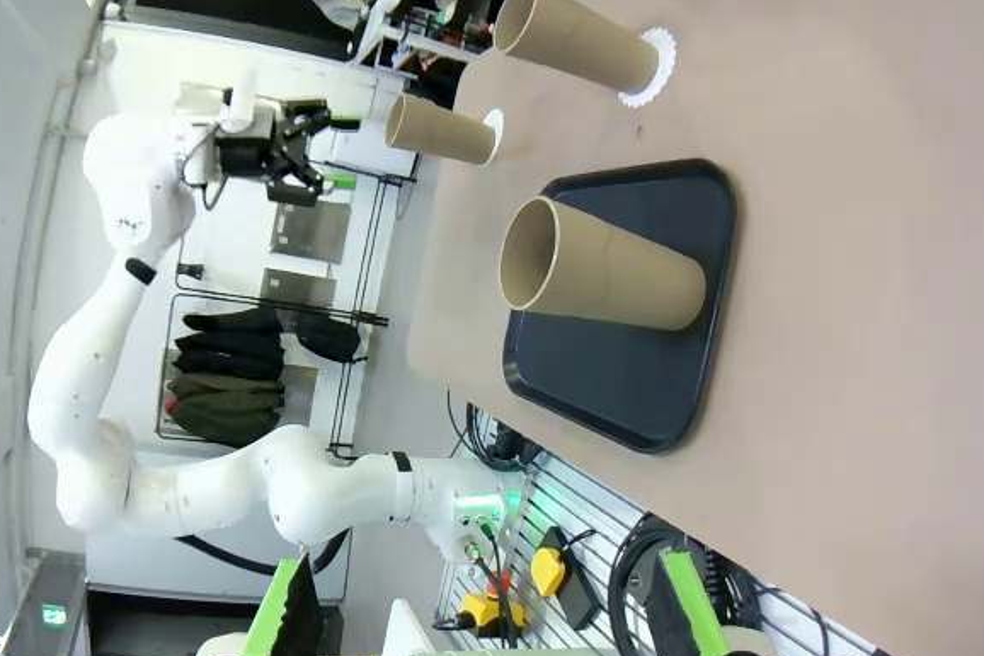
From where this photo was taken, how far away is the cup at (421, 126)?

845 mm

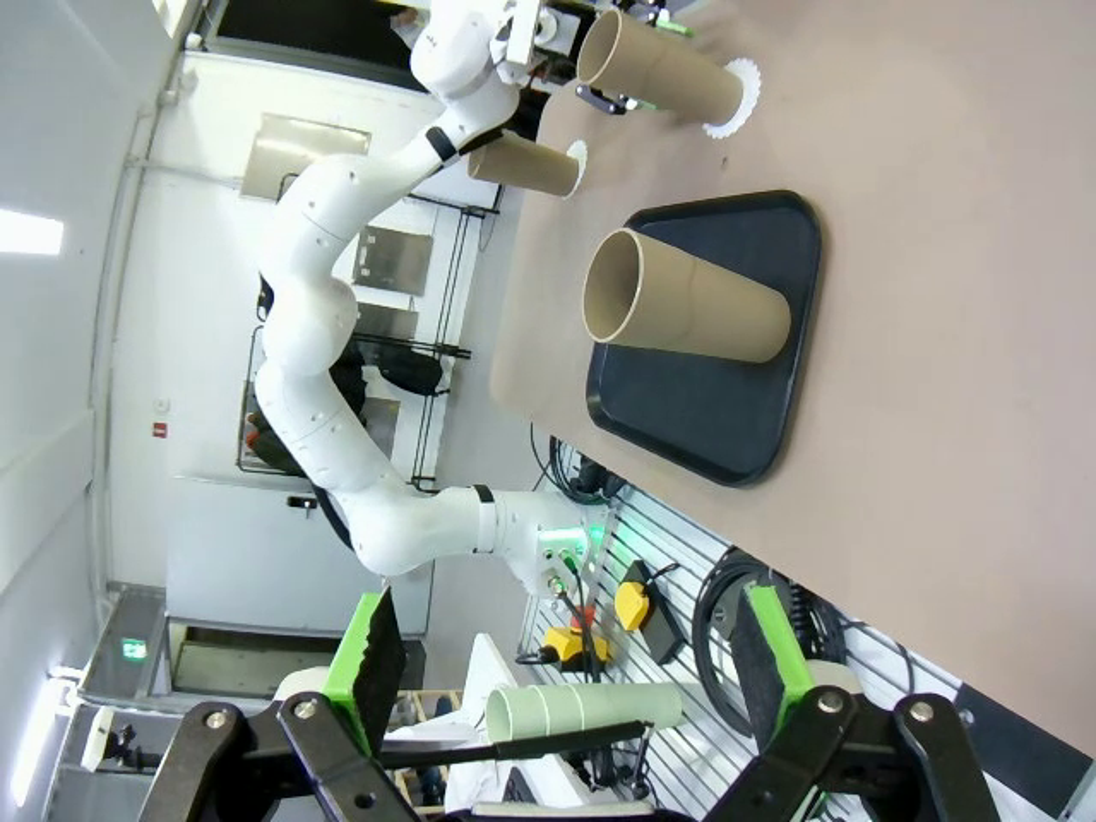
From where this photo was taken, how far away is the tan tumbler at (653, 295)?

414 mm

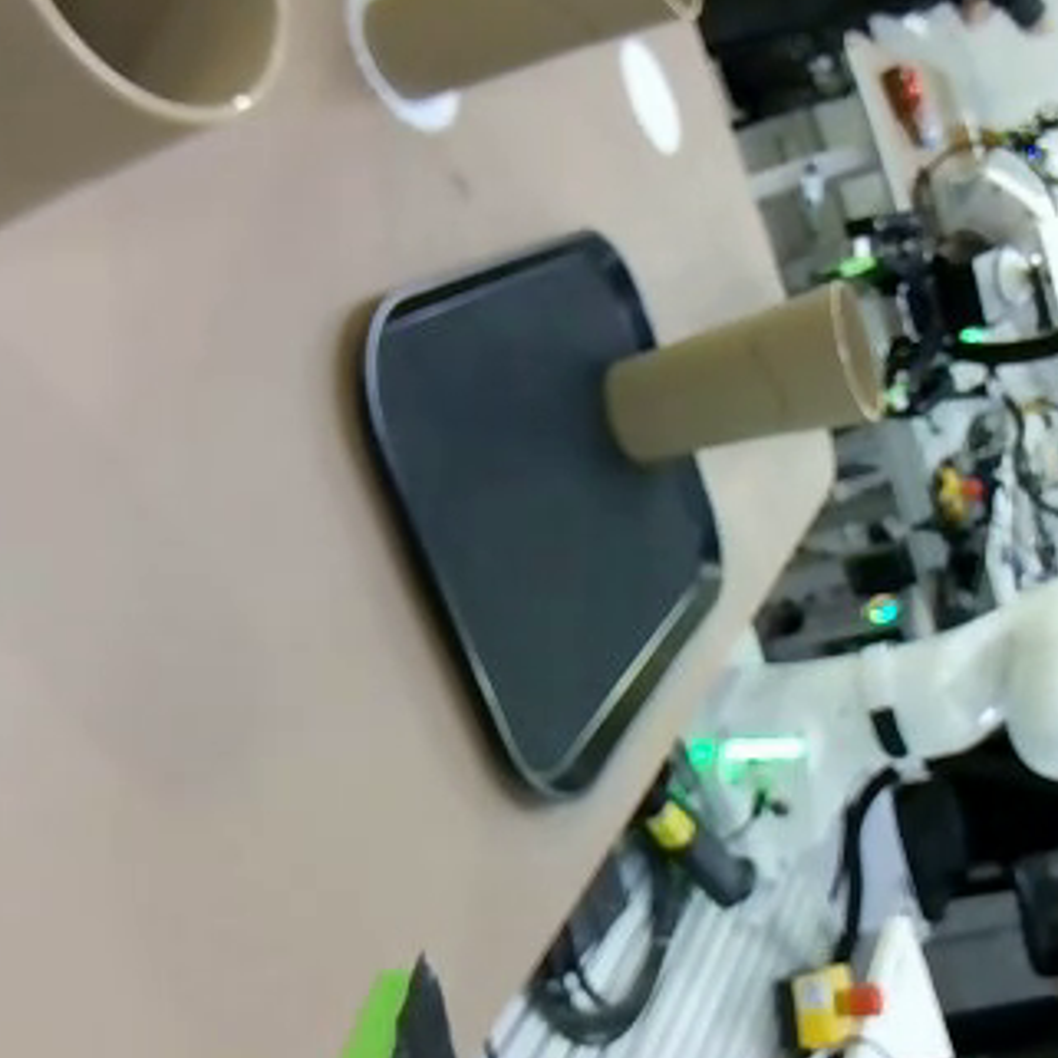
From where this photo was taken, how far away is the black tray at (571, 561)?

668 mm

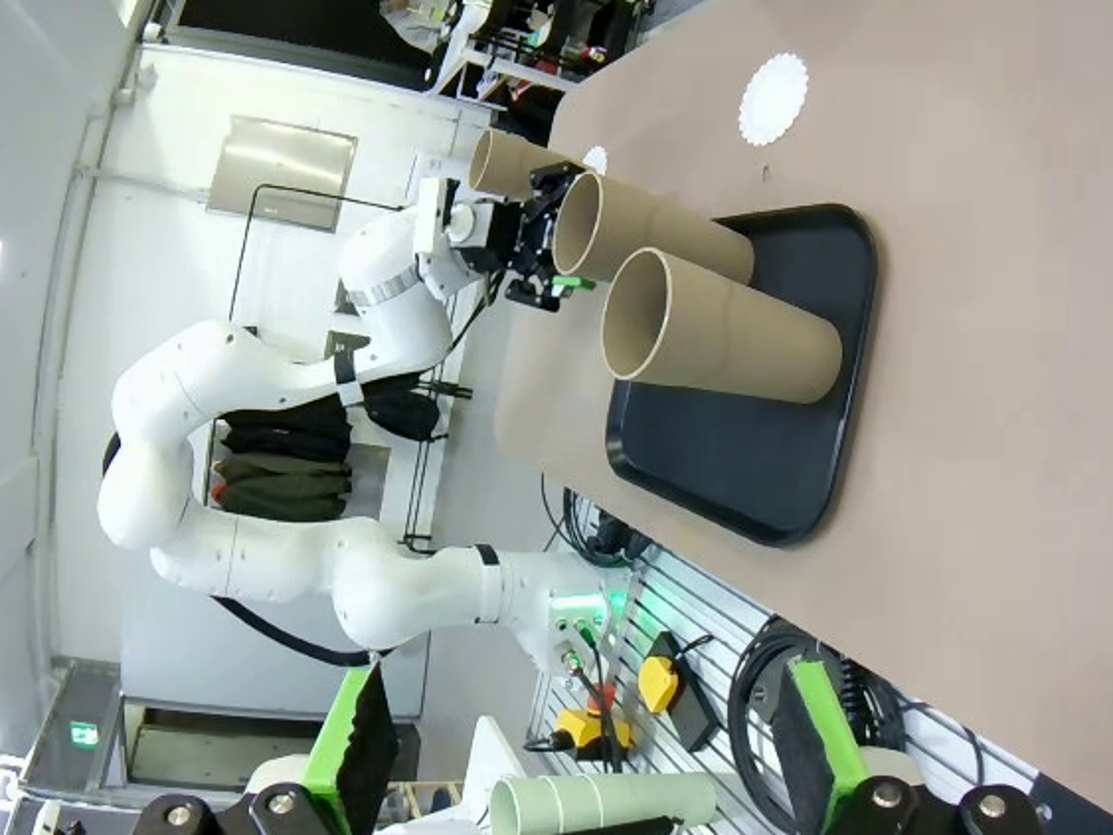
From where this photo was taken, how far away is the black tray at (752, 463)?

570 mm

